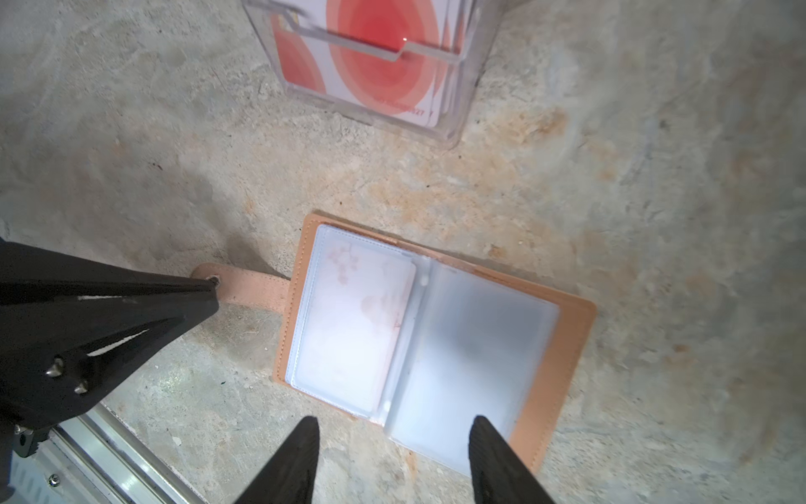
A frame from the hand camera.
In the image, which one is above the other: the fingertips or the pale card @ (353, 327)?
In the image, the pale card @ (353, 327) is above the fingertips.
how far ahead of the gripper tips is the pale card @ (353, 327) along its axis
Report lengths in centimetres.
The pale card @ (353, 327) is 7.0cm ahead.
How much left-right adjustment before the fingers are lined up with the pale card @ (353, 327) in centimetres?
2.3cm left.
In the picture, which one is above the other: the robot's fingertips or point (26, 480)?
In the picture, the robot's fingertips are above point (26, 480).
